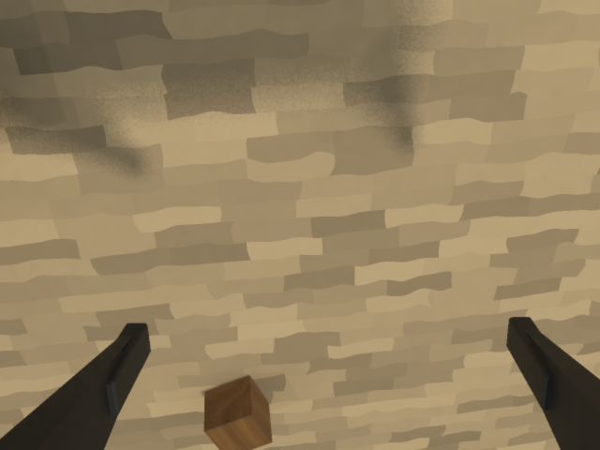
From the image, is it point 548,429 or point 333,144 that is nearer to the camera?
point 333,144

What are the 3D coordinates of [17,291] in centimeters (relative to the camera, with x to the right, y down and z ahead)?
(-11.9, 2.8, 25.2)

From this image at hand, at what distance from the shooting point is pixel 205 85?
0.210m

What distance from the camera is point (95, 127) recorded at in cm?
21.4

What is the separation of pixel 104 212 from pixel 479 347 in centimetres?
19.8

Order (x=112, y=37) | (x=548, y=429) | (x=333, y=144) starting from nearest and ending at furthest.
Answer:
(x=112, y=37)
(x=333, y=144)
(x=548, y=429)

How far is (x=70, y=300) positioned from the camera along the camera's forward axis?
25.8cm

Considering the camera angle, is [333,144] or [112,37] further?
[333,144]

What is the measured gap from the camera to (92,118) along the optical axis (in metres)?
0.212

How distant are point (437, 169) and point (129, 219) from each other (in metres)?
0.126

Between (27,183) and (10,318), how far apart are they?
0.071m

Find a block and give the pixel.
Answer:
(237, 416)

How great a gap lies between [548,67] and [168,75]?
14.1 centimetres

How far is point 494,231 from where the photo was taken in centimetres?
26.3

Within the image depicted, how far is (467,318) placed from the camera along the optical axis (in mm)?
294

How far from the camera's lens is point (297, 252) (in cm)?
25.7

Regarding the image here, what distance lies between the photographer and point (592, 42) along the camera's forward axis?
0.217 metres

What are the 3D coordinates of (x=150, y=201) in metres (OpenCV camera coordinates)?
(-0.059, -0.009, 0.234)
